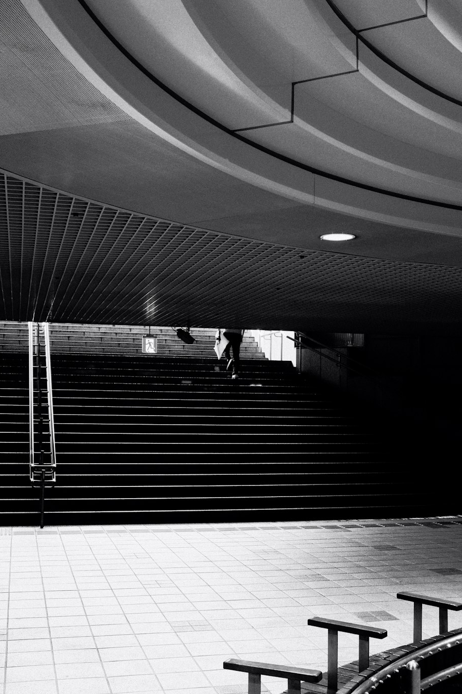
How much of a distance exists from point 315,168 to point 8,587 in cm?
439

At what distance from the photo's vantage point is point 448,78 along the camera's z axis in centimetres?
331

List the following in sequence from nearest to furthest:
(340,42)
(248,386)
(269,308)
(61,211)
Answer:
(340,42) → (61,211) → (269,308) → (248,386)

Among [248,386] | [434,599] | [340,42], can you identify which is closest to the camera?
[340,42]

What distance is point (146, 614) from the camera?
17.8 feet

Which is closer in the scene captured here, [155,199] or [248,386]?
[155,199]

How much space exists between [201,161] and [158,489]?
7.05 m

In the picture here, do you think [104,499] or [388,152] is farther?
[104,499]

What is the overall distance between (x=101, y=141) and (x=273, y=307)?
16.9 ft

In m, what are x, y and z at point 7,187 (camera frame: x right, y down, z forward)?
(-1.18, -0.84, 3.76)

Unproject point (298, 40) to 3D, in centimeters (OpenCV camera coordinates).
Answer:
(27, -122, 286)

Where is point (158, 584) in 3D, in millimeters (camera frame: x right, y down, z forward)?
(-645, 2106, 6341)

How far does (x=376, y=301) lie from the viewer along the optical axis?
7.74 meters

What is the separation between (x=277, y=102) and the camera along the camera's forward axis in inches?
124

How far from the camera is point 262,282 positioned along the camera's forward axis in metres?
6.60

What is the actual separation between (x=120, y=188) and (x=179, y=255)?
1574 millimetres

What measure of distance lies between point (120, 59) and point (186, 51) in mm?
268

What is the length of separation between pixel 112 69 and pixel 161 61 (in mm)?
318

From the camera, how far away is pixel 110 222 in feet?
14.9

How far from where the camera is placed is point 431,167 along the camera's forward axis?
4.15 meters

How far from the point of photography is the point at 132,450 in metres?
10.8

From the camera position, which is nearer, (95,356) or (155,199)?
(155,199)

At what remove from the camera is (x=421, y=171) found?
4112 mm
